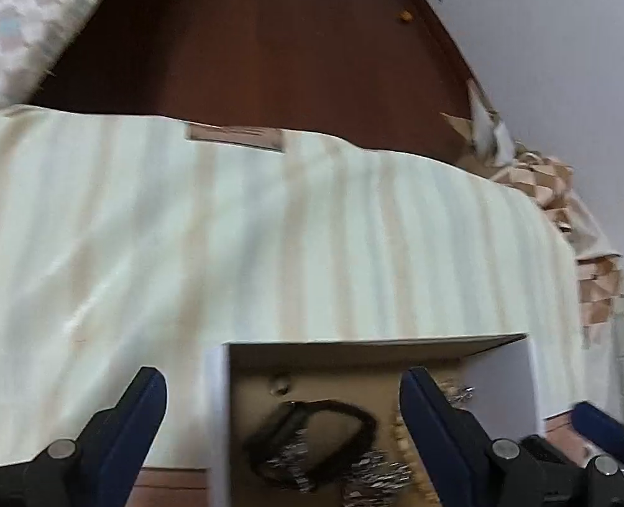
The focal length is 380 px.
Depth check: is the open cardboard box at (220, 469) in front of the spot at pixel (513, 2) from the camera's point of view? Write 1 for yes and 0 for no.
1
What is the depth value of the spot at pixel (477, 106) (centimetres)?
about 77 cm
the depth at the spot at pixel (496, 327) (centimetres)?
about 28 cm
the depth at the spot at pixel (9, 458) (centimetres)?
about 14 cm
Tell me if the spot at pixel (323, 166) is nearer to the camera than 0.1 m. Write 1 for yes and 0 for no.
0
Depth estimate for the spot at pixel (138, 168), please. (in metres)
about 0.24 m
